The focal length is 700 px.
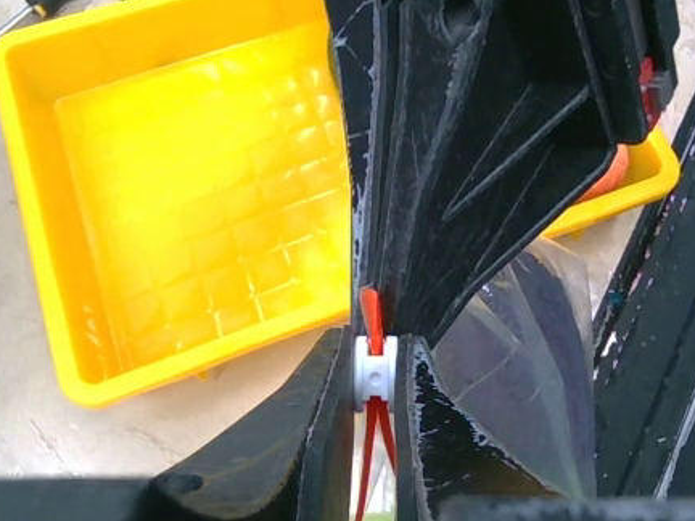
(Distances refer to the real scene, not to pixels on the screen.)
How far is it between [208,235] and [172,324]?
0.201ft

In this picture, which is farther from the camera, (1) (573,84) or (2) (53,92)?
(2) (53,92)

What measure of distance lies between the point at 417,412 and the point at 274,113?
16.38 inches

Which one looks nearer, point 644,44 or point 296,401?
point 296,401

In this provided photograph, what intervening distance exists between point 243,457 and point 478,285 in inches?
3.69

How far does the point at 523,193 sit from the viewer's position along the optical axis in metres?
0.169

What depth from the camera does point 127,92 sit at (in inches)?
19.75

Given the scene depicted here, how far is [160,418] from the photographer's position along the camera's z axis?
0.429m

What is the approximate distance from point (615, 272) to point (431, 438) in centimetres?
39.4

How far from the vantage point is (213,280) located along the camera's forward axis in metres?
0.453

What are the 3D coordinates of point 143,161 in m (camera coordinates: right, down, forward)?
(-0.137, -0.068, 0.484)

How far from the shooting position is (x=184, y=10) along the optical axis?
18.24 inches

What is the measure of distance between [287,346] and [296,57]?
21.2 cm

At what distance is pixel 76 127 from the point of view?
49.3 cm

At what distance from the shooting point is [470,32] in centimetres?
12.9

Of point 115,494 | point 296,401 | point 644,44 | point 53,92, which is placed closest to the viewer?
point 115,494

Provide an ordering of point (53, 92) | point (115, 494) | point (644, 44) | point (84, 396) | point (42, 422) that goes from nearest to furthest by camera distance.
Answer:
1. point (115, 494)
2. point (644, 44)
3. point (84, 396)
4. point (42, 422)
5. point (53, 92)

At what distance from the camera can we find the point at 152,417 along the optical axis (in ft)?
1.409

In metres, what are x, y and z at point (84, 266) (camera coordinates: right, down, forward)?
(-0.160, 0.003, 0.443)

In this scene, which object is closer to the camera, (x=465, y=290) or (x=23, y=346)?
(x=465, y=290)

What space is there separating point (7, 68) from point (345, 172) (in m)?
0.218

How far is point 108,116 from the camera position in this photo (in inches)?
19.52

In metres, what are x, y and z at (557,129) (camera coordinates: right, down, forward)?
(0.052, -0.033, 0.167)
